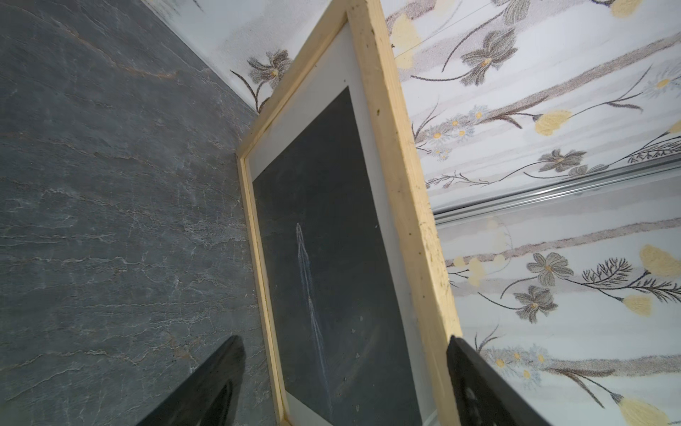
[INFO] the wooden strip at <403, 173> left-right relation to gripper: Right
[INFO] the wooden strip at <403, 173> depth estimate: 15.8 centimetres
